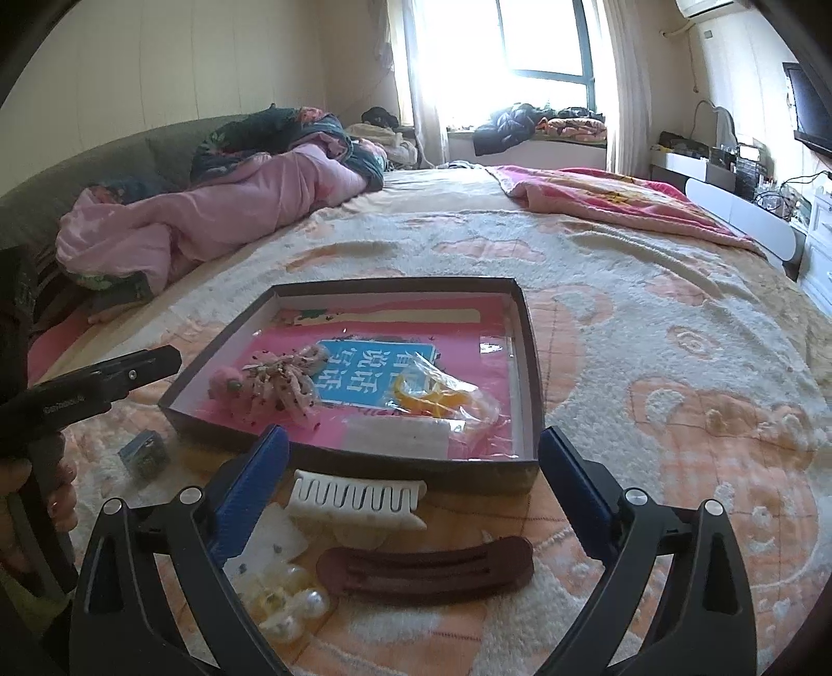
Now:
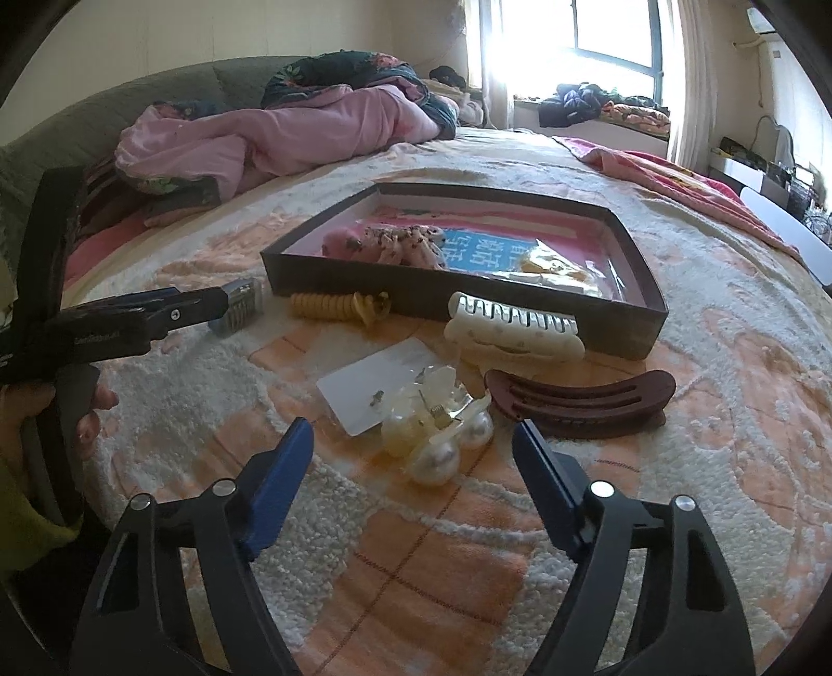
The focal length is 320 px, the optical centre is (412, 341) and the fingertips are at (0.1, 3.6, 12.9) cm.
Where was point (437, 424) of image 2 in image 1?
[272, 607]
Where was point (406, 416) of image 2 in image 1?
[250, 599]
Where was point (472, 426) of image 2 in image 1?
[303, 607]
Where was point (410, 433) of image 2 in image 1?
[256, 610]
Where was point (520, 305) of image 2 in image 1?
[362, 477]
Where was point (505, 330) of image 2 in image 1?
[336, 516]
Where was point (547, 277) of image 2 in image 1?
[411, 419]
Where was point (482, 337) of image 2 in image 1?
[320, 519]
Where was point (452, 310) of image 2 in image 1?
[294, 488]
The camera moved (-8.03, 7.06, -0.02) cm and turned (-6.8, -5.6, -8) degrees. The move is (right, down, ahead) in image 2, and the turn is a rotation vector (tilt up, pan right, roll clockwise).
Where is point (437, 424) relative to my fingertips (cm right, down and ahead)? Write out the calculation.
In image 1: (272, 607)
Lens distortion: too large to triangulate
Depth by eye ≈ 12.0 cm
Right of the camera = (x - centre x) × depth / focal length = (437 - 412) × 12.0 / 320 = 0.9 cm
Down from the camera = (y - centre y) × depth / focal length = (424 - 341) × 12.0 / 320 = 3.1 cm
Offset = (right, down, depth) - fingertips = (0.9, 3.1, 12.0) - (0.1, 3.6, 12.9) = (0.8, -0.5, -0.9) cm
If I closed now, would that point be between the fingertips? yes
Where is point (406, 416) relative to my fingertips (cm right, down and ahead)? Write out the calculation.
In image 1: (250, 599)
Lens distortion: too large to triangulate
Depth by eye ≈ 12.4 cm
Right of the camera = (x - centre x) × depth / focal length = (406 - 412) × 12.4 / 320 = -0.2 cm
Down from the camera = (y - centre y) × depth / focal length = (416 - 341) × 12.4 / 320 = 2.9 cm
Offset = (right, down, depth) - fingertips = (-0.2, 2.9, 12.4) - (0.1, 3.6, 12.9) = (-0.3, -0.7, -0.5) cm
If I closed now, would that point be between the fingertips? yes
